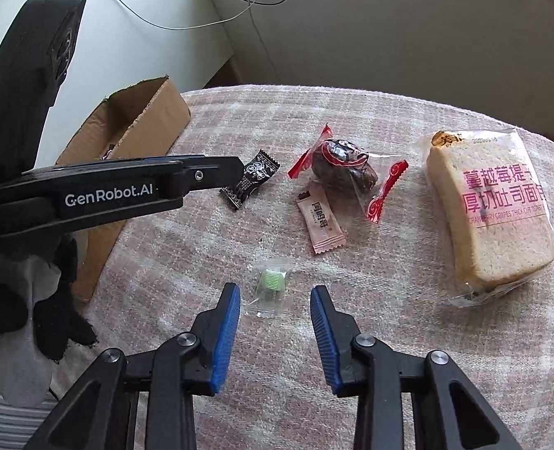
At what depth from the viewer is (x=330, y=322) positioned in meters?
0.087

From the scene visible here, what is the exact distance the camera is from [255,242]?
0.605 ft

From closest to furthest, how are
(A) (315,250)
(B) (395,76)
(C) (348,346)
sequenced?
(C) (348,346), (A) (315,250), (B) (395,76)

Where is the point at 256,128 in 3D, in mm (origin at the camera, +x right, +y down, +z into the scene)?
(-20, -96, 240)

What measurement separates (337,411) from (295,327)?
0.200ft

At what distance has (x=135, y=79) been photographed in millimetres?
387

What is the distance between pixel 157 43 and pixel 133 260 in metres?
0.477

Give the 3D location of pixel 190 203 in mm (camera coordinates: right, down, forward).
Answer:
(-77, -19, 218)

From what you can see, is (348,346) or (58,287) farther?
(58,287)

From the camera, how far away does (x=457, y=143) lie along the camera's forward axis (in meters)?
0.135

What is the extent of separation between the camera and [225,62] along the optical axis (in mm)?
646

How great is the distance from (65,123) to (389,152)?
463 mm

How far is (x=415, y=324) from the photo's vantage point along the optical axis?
0.131 m

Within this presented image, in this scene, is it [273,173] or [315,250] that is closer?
[315,250]

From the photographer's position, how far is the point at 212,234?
0.197m

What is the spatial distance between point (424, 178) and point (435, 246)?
56 mm

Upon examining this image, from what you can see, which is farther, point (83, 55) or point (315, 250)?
point (83, 55)

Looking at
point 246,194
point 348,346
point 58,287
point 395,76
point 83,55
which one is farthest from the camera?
point 395,76

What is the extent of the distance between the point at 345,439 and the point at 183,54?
27.21 inches

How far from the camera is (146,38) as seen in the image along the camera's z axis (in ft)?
1.200

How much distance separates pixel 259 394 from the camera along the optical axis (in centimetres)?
13.3

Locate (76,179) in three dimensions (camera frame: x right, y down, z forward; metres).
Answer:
(-0.062, -0.014, 0.060)

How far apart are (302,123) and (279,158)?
46 millimetres
